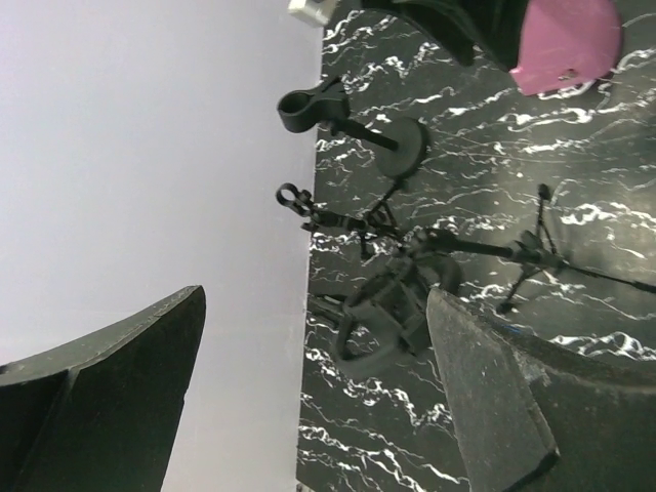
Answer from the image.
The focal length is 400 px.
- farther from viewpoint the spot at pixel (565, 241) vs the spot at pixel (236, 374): The spot at pixel (236, 374)
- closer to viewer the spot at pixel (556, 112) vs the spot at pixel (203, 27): The spot at pixel (556, 112)
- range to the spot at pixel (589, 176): 0.498m
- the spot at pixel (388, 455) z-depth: 0.688m
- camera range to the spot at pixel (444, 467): 0.609m
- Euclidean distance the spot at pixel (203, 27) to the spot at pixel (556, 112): 0.616m
